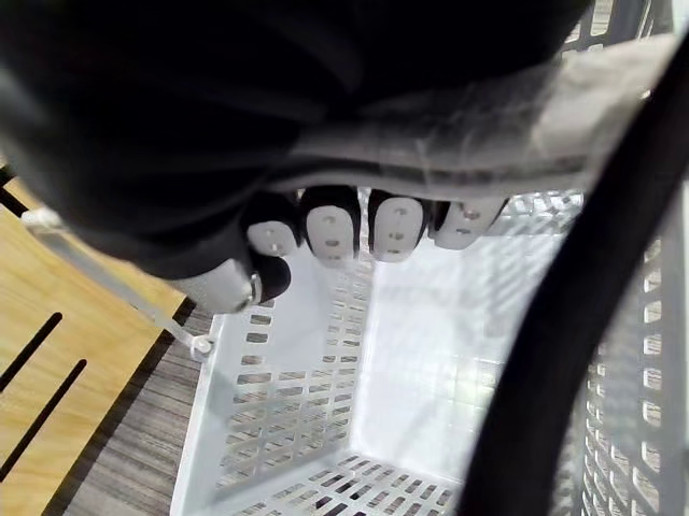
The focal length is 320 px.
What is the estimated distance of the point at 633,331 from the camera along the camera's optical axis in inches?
5.39

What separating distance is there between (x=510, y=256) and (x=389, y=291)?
0.410 feet

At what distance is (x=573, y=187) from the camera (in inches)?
2.19

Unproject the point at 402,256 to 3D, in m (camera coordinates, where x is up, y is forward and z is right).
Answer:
(0.005, 0.110, 0.022)

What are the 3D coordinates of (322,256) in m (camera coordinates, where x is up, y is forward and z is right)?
(0.005, 0.109, -0.005)

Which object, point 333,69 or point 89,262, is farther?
point 89,262

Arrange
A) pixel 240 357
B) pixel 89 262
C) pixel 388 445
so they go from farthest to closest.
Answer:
pixel 388 445
pixel 240 357
pixel 89 262

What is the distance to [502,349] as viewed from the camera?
0.942ft

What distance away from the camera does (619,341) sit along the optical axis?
14.9cm

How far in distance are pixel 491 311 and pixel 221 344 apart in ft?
0.787

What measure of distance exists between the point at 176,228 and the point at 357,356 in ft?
0.953

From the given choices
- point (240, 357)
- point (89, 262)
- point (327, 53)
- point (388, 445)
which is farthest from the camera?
point (388, 445)

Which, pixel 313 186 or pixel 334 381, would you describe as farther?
pixel 334 381

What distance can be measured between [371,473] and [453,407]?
0.308ft

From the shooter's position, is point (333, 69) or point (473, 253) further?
point (473, 253)

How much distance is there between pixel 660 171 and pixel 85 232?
0.097 metres

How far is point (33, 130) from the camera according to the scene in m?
0.047

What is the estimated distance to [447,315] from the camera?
1.065 feet

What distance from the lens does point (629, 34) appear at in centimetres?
15.9

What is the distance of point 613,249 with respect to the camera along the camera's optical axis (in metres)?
0.044

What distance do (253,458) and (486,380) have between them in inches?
8.08

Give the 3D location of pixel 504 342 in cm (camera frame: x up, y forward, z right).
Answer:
(-6.3, 28.8, 14.9)

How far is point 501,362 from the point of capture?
288mm
